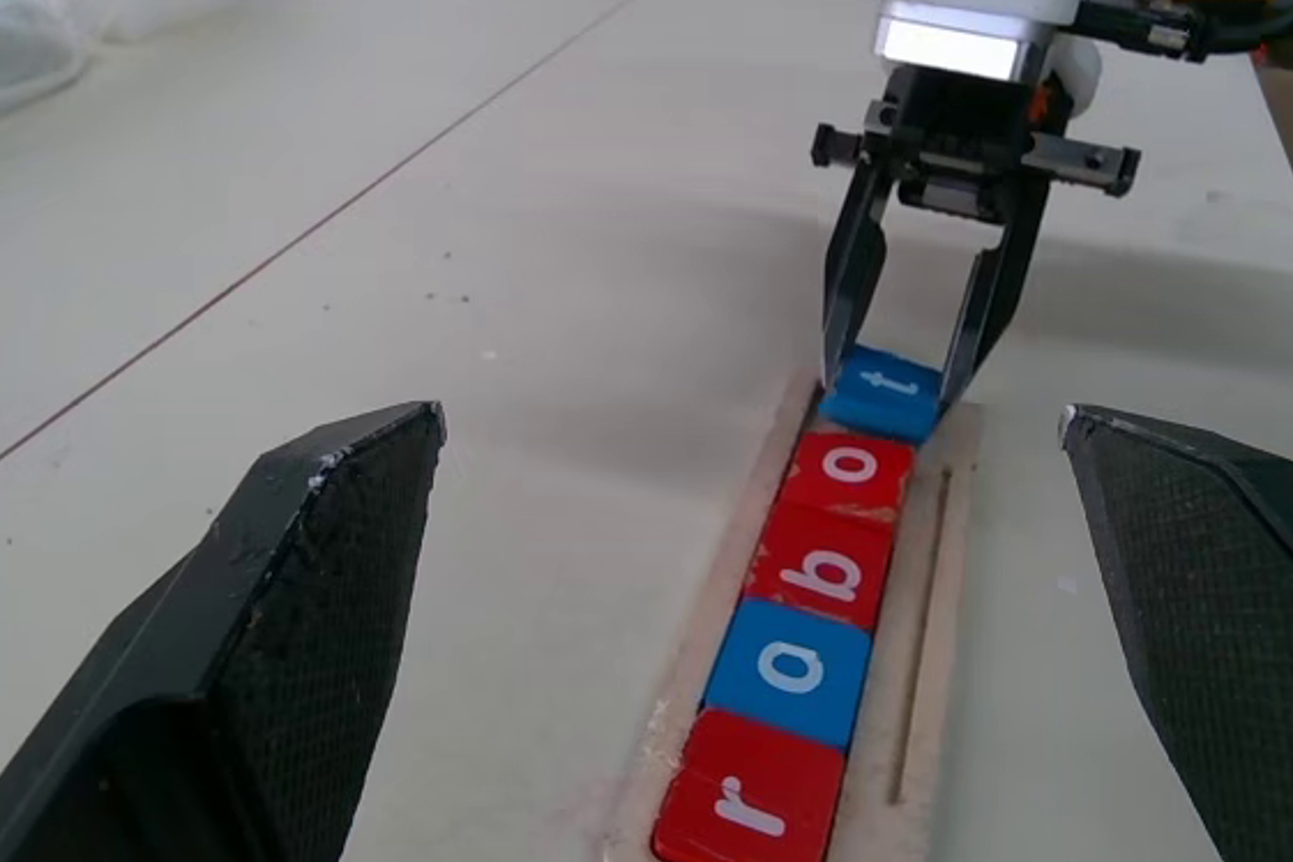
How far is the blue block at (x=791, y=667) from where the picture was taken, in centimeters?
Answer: 20.1 centimeters
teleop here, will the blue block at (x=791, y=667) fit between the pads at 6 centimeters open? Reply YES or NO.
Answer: YES
